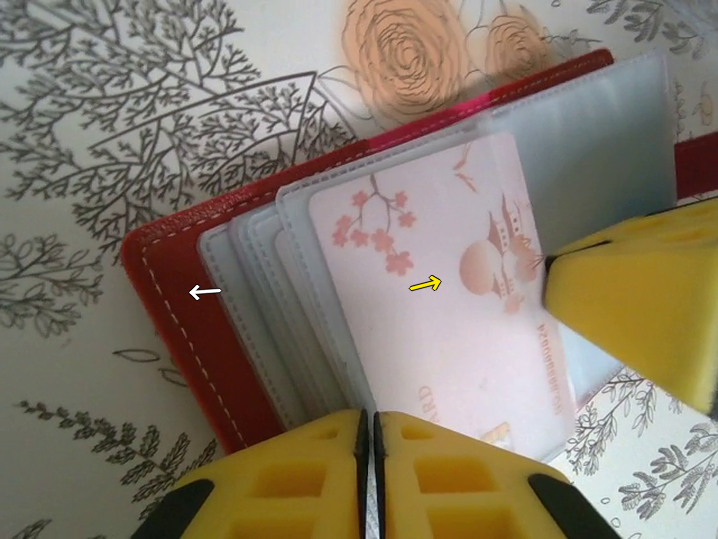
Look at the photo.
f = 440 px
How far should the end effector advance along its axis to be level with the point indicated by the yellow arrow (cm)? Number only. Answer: 1.6
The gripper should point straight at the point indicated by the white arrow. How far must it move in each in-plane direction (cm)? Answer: 3.3 left, then 3.3 up
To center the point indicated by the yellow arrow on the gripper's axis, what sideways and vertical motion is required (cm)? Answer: 1.5 right, then 2.8 up
